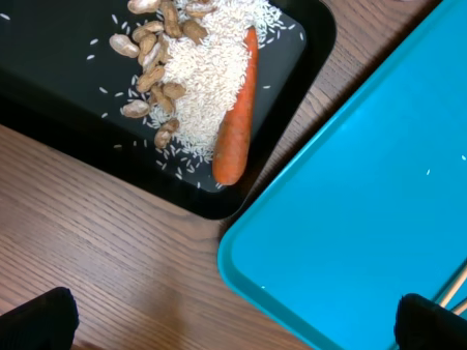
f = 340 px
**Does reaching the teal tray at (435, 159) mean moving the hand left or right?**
Right.

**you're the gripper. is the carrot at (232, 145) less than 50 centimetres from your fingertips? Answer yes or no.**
Yes.

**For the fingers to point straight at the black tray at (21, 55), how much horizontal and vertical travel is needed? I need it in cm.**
Left 17 centimetres; up 5 centimetres.

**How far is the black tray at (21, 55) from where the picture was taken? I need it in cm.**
26 centimetres.

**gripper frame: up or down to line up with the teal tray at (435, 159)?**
Down.

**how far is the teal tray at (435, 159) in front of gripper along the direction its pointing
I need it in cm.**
23 centimetres.

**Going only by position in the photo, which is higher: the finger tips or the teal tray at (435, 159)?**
The teal tray at (435, 159).

